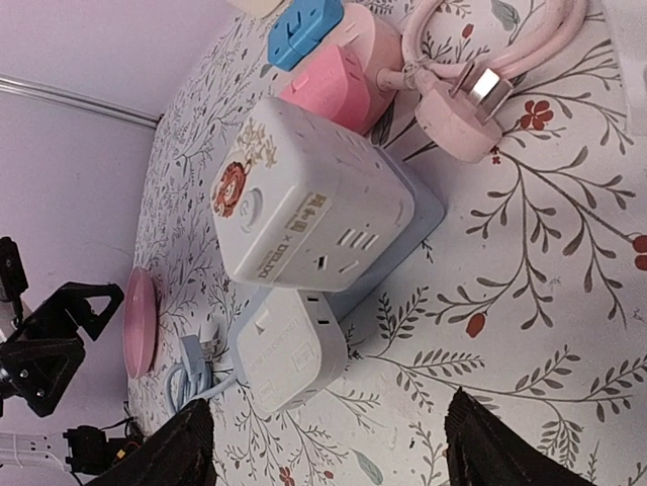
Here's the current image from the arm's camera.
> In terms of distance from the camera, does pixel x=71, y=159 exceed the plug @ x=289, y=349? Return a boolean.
True
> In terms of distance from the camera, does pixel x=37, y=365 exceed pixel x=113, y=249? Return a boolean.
False
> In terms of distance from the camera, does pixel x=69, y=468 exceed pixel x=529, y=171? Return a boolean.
True
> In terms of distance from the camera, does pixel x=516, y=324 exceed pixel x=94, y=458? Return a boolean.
False
